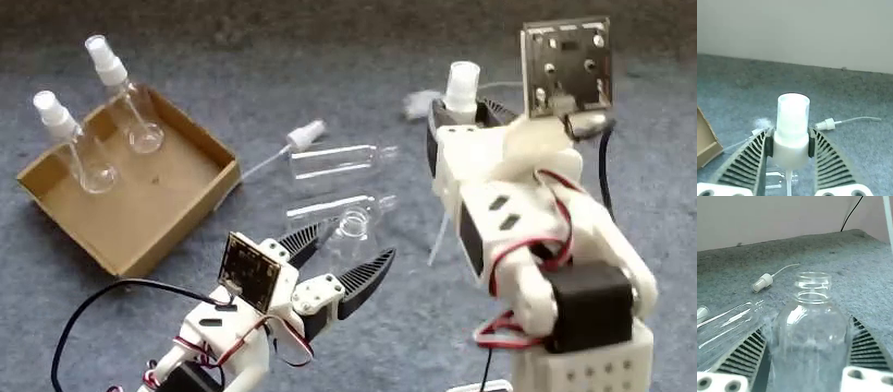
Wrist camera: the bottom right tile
Input: Give the depth of the open bottle seen at <810, 330> relative to the camera. Use cm.
Output: 11.0 centimetres.
Input: Give the depth of the point at <742, 215> relative to the camera. Use cm.
Output: 43.4 centimetres.
Input: Give the depth of the point at <818, 315> relative to the camera. Use cm.
Output: 11.4 centimetres.
Input: Give the depth of the point at <769, 345> relative to the camera. Use cm.
Output: 11.3 centimetres.
Input: Give the depth of the point at <793, 231> relative to the camera. Use cm.
Output: 55.1 centimetres.
